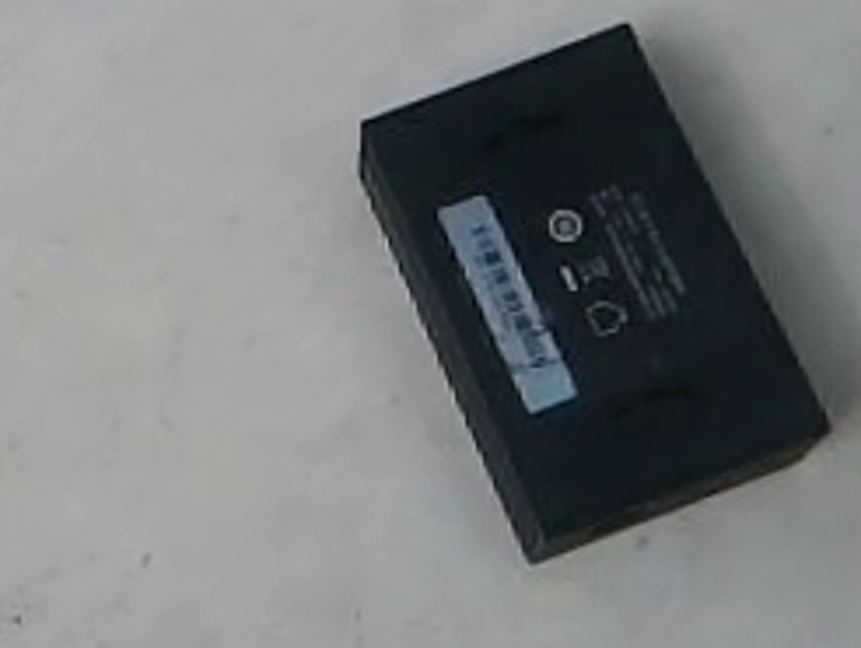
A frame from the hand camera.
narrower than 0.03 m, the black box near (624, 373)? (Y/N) N
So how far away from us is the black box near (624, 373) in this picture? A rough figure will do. about 0.29 m
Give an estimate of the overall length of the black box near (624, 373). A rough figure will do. about 0.08 m
